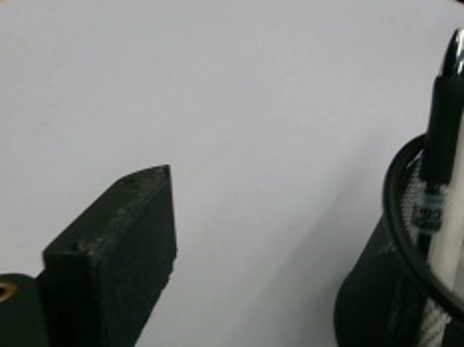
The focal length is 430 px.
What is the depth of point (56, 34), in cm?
32.9
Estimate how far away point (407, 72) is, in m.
0.360
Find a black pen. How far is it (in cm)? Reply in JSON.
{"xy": [453, 80], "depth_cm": 14.6}
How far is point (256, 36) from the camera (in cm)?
36.3
